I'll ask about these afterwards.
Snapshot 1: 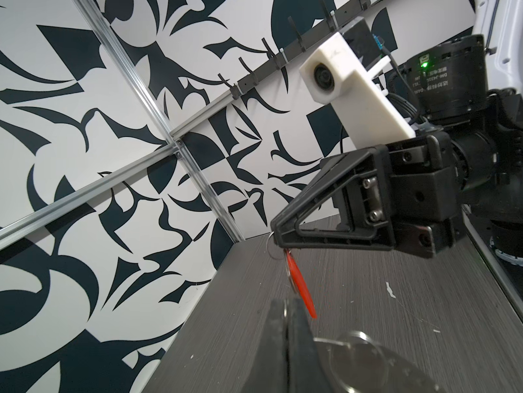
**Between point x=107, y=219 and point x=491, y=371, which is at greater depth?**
Point x=107, y=219 is more distant.

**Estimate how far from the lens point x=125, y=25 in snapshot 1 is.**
I'd say 71.0 centimeters.

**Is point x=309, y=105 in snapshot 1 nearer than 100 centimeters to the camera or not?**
yes

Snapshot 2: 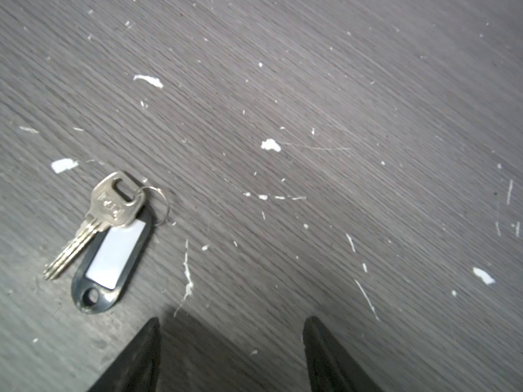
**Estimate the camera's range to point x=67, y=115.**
It's about 10.5 centimeters away.

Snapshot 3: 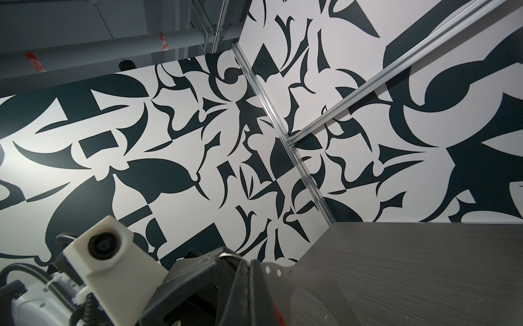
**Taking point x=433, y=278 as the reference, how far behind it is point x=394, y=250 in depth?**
Roughly 12.4 centimeters farther from the camera.

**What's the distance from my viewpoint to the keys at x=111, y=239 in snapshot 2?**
It's about 9.5 centimeters away.

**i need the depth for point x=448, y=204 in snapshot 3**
The depth is 47.7 centimeters.

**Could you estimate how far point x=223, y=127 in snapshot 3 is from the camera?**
76.8 centimeters or so.

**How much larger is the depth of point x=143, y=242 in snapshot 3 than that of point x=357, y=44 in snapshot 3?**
7.8 centimeters more distance.

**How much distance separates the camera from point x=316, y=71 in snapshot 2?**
About 14.6 centimeters from the camera.

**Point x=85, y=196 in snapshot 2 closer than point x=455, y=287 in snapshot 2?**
yes

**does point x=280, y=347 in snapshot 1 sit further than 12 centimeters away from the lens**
no

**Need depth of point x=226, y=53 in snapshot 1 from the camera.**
Roughly 63.8 centimeters.

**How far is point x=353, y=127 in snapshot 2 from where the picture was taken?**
Its depth is about 14.2 centimeters.

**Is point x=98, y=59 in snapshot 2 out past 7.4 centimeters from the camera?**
yes

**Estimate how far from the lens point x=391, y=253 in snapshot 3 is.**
50.1 centimeters or so.

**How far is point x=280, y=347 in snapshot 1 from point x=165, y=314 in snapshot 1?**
approx 68.8 centimeters

